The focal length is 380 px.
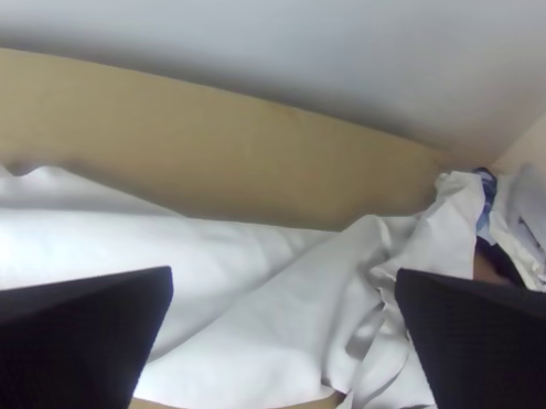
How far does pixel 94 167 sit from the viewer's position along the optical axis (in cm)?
30.9

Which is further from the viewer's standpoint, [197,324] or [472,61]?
[472,61]

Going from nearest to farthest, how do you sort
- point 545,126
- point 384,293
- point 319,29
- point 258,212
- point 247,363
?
1. point 247,363
2. point 384,293
3. point 258,212
4. point 319,29
5. point 545,126

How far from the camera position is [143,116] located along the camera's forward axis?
0.372m

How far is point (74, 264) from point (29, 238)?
0.038m

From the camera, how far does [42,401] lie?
0.161ft

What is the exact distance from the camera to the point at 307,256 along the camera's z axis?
306 mm

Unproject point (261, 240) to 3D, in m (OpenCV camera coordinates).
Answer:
(-0.009, 0.029, 0.306)

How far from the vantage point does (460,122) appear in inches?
34.56

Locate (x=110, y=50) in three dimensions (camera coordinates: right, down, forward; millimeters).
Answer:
(-268, -249, 546)

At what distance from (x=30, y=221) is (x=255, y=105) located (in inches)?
12.71

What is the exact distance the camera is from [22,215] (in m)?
0.213

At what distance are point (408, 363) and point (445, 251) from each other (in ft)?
0.591

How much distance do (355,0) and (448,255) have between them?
429 millimetres

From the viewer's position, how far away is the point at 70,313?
0.059 metres

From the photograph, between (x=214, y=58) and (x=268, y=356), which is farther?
(x=214, y=58)

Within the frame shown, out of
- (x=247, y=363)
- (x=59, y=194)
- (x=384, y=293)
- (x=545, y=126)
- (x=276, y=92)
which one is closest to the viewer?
(x=247, y=363)

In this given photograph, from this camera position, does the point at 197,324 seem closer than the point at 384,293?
Yes

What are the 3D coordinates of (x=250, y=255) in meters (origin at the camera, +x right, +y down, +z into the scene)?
(-0.017, 0.039, 0.292)

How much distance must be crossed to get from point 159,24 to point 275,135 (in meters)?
0.281

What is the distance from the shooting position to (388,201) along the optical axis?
1.575ft

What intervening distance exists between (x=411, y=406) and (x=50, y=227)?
0.979ft

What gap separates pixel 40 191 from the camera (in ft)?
0.816
